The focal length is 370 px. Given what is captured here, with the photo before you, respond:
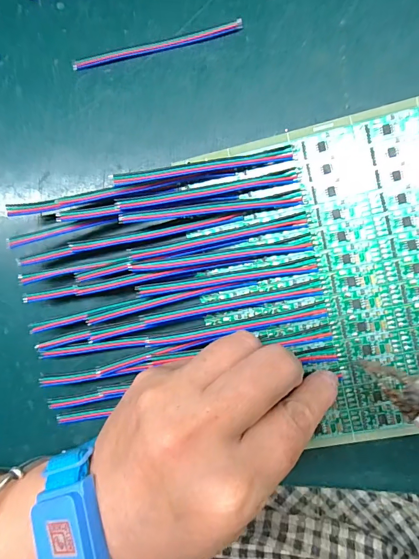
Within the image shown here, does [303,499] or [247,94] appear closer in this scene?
[247,94]

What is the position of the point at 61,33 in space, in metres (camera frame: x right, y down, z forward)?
(-0.088, -0.147, 0.223)

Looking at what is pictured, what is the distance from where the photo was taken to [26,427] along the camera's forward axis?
22.2cm

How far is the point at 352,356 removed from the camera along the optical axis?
0.638 feet

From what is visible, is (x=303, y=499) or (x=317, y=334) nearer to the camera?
(x=317, y=334)

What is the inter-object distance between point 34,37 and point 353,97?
192 millimetres

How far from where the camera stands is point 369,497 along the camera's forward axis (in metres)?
0.238

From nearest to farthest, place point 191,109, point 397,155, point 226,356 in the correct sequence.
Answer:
point 226,356 → point 397,155 → point 191,109

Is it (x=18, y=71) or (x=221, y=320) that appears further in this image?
(x=18, y=71)

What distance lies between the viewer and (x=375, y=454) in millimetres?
194

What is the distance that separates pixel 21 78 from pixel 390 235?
0.233 meters

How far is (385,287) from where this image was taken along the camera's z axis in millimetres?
192

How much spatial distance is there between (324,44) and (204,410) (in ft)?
0.636

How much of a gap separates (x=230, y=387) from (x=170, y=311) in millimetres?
75

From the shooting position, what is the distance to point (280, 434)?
14.4 centimetres

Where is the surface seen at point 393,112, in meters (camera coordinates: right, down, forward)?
(0.094, -0.085, 0.190)

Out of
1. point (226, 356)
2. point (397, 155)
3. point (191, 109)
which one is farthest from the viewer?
point (191, 109)

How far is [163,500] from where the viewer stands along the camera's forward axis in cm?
13.2

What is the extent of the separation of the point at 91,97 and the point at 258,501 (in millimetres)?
222

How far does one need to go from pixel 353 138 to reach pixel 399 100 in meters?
0.029

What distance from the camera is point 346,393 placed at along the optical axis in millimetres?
195

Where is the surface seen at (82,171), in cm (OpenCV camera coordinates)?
(-7.5, -6.4, 22.1)

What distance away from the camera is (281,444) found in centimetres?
14.2
